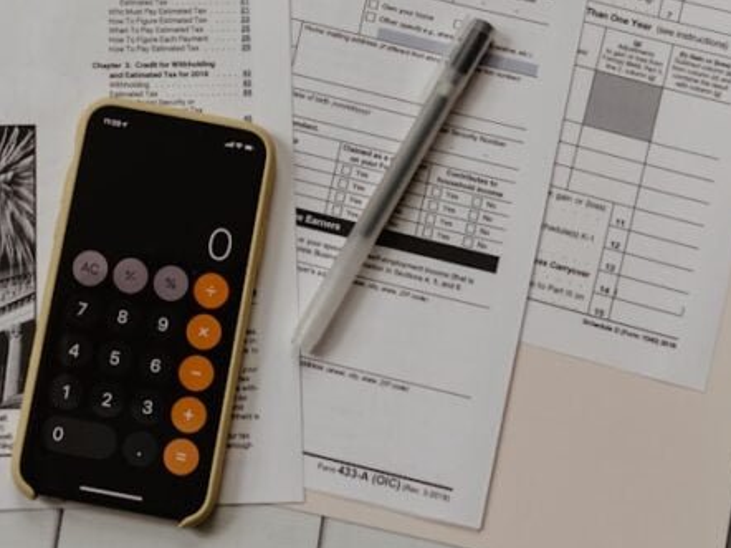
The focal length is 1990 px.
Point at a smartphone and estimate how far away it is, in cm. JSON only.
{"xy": [144, 312], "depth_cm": 70.6}
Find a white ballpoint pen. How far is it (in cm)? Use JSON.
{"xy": [394, 181], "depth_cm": 71.5}
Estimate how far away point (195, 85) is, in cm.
72.2
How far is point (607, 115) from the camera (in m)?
0.726
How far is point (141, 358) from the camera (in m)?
0.704
